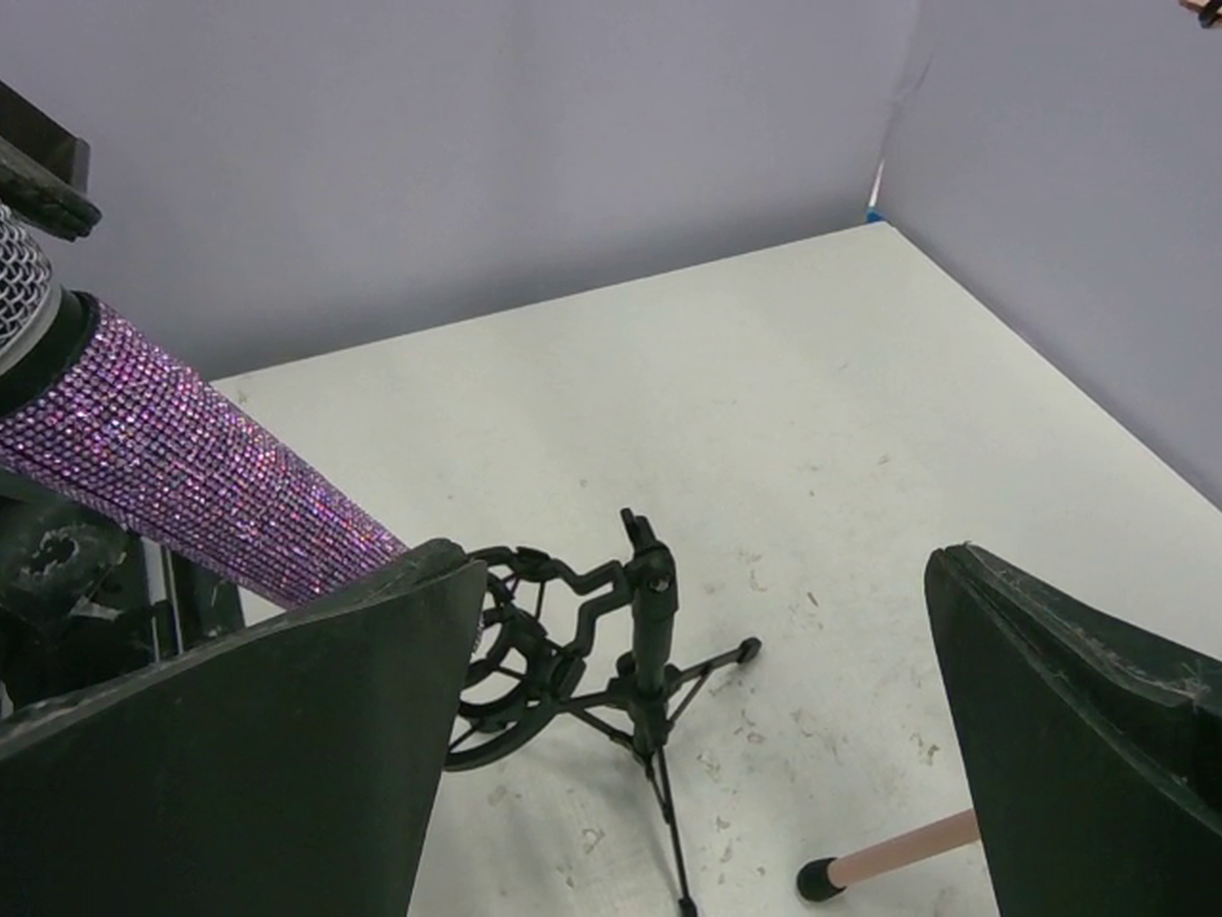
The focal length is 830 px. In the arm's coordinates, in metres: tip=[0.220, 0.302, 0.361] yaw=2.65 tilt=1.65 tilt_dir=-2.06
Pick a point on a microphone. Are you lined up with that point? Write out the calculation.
Microphone: pixel (44, 381)
Going straight down, the gripper lands: below the picture
Offset right in the picture ~ -0.138 m
Offset up in the picture ~ 0.039 m
Picture right, in the arm's axes = (cos(yaw), sin(yaw)) = (cos(2.65), sin(2.65)) = (-0.882, 0.472)
Picture up, in the arm's axes = (-sin(yaw), cos(yaw)) = (-0.472, -0.882)
Move = offset right * picture right + offset up * picture up = -0.138 * (-0.882, 0.472) + 0.039 * (-0.472, -0.882) = (0.103, -0.100) m
Target = tip + move = (0.220, 0.302) + (0.103, -0.100) = (0.323, 0.202) m
Length of the move = sqrt(0.103**2 + (-0.100)**2) = 0.144 m
Lined up (within 0.02 m)? 0.144 >= 0.02, so no
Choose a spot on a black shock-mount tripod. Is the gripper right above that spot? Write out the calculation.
Black shock-mount tripod: pixel (505, 721)
Going straight down, the gripper lands: below the picture
Offset right in the picture ~ -0.065 m
Offset up in the picture ~ 0.067 m
Picture right, in the arm's axes = (cos(yaw), sin(yaw)) = (cos(2.65), sin(2.65)) = (-0.882, 0.472)
Picture up, in the arm's axes = (-sin(yaw), cos(yaw)) = (-0.472, -0.882)
Move = offset right * picture right + offset up * picture up = -0.065 * (-0.882, 0.472) + 0.067 * (-0.472, -0.882) = (0.026, -0.090) m
Target = tip + move = (0.220, 0.302) + (0.026, -0.090) = (0.246, 0.212) m
Length of the move = sqrt(0.026**2 + (-0.090)**2) = 0.094 m
Lined up (within 0.02 m)? 0.094 >= 0.02, so no
